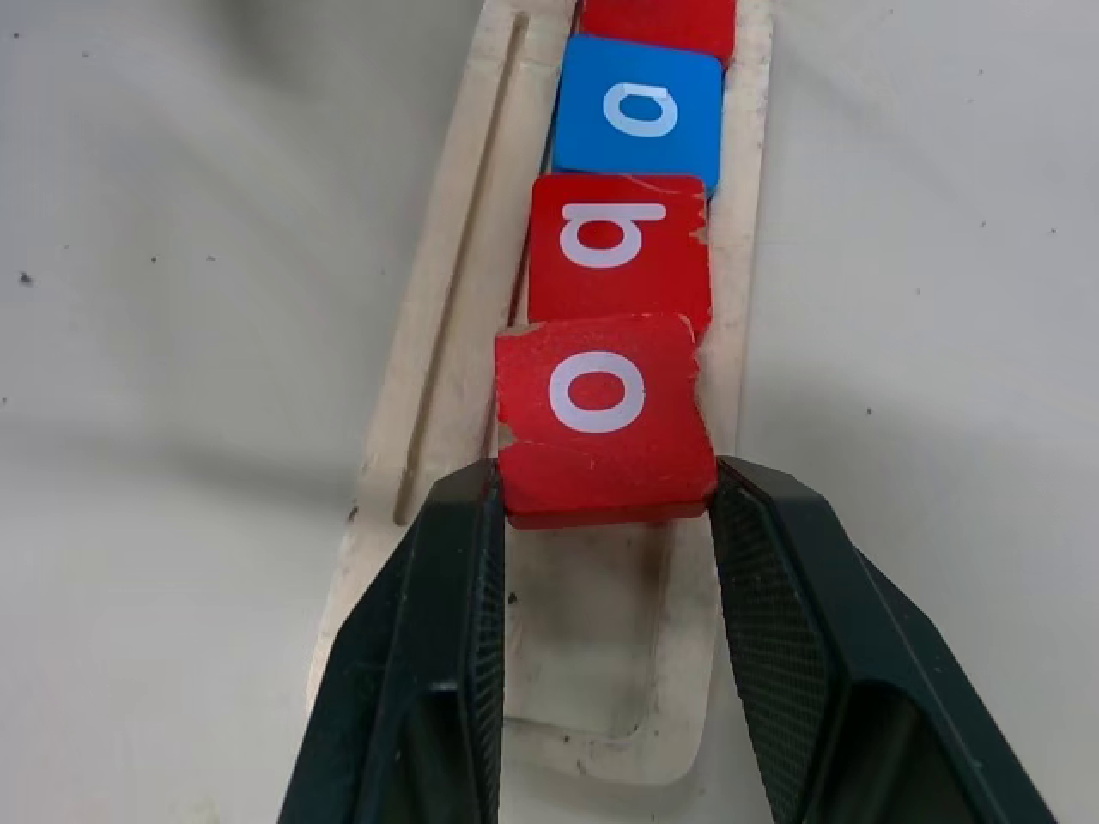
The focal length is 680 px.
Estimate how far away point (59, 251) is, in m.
0.12
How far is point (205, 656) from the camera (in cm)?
10.4
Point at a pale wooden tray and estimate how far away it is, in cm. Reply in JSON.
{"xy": [612, 610], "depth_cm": 10.9}
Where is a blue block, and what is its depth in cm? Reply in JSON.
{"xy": [661, 93], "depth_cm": 13.2}
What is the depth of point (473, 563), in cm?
7.0
